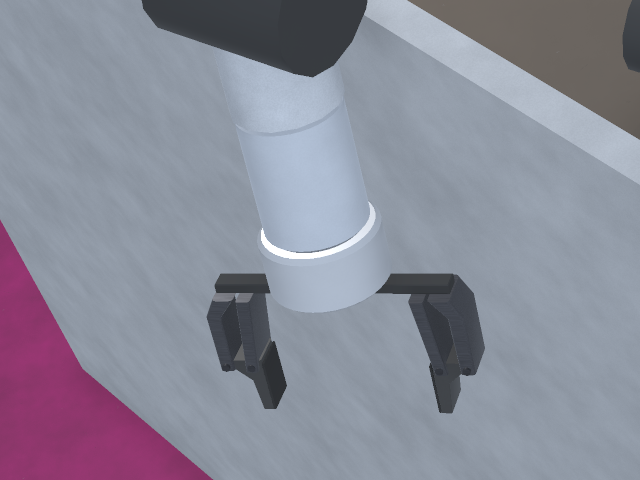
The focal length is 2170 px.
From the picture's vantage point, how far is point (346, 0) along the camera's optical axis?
3.405ft

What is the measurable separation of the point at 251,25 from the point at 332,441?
2.478ft

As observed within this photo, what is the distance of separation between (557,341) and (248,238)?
0.367m

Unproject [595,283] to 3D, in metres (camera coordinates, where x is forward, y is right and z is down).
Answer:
(1.104, 0.140, 0.022)

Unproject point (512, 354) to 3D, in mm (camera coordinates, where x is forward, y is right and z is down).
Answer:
(1267, 113, 67)

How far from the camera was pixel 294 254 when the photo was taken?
3.619 ft

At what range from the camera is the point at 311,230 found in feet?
3.575

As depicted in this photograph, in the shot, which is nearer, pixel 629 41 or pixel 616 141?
pixel 616 141

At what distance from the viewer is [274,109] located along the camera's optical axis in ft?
3.445

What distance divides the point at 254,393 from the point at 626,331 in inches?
28.42

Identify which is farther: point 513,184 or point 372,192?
point 372,192

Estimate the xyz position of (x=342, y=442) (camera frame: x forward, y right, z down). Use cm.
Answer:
(169.3, 1.8, 15.8)

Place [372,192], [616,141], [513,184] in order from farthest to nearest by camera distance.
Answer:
[372,192] → [513,184] → [616,141]

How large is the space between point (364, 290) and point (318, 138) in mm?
92

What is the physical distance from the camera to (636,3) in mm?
1412

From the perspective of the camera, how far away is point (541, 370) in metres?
1.248

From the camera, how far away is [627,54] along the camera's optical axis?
142.6 centimetres

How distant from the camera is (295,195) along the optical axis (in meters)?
1.078

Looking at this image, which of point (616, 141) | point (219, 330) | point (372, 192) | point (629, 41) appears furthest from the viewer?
point (629, 41)

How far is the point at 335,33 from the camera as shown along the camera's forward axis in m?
1.039

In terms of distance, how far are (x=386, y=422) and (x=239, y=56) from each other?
0.575m

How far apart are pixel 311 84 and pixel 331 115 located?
0.024m

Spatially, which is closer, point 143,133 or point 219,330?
point 219,330
